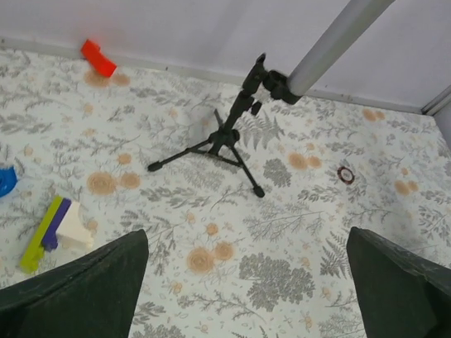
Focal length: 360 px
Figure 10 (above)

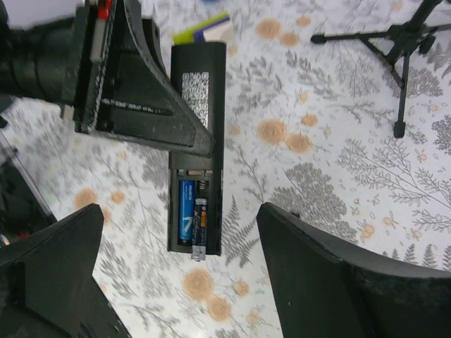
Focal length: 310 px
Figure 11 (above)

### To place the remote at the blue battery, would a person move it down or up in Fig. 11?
Down

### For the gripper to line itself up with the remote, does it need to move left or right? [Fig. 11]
Right

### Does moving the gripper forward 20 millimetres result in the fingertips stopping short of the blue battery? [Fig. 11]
Yes

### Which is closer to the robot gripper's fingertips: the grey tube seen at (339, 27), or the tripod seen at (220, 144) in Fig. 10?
The grey tube

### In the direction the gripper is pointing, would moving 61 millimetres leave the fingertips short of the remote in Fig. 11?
Yes

